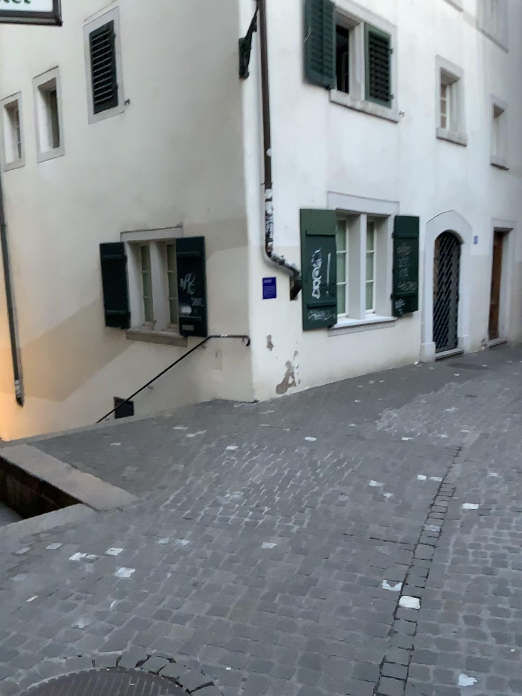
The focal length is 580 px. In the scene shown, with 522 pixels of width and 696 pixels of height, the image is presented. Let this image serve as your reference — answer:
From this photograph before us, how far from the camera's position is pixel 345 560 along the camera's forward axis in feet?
10.6

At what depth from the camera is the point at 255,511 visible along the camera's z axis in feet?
12.9

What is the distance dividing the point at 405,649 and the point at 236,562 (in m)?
1.07

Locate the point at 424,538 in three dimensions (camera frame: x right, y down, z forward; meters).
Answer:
(1.00, 1.20, 3.52)

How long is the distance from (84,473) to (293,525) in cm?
203

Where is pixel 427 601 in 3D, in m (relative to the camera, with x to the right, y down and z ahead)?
(0.81, 1.26, 2.80)

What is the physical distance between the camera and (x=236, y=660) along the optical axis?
7.56 feet

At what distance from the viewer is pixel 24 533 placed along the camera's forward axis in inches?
147

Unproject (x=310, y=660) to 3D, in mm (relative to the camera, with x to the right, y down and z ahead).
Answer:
(201, 1283, 2322)

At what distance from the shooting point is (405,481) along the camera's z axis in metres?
4.53

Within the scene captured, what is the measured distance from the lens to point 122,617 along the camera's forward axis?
2.61m

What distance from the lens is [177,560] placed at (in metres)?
3.22

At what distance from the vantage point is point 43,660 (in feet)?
7.42

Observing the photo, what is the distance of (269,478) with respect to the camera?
4594mm
